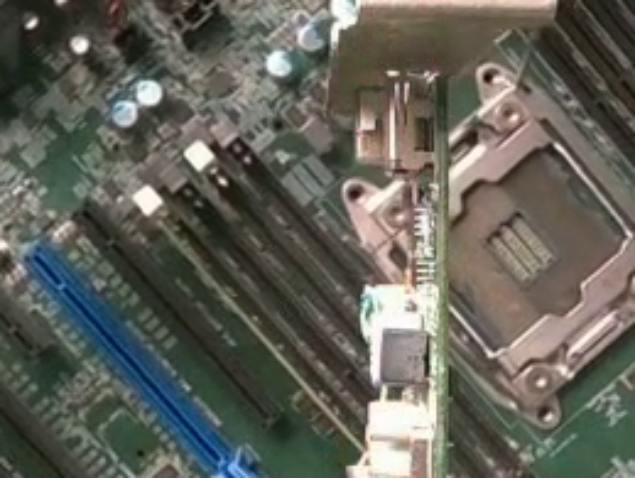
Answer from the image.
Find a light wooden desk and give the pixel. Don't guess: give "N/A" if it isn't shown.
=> N/A
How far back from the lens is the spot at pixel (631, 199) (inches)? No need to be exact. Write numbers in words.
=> Twelve inches
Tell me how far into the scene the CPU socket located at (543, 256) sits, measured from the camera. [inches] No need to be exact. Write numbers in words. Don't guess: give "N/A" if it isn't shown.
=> Twelve inches
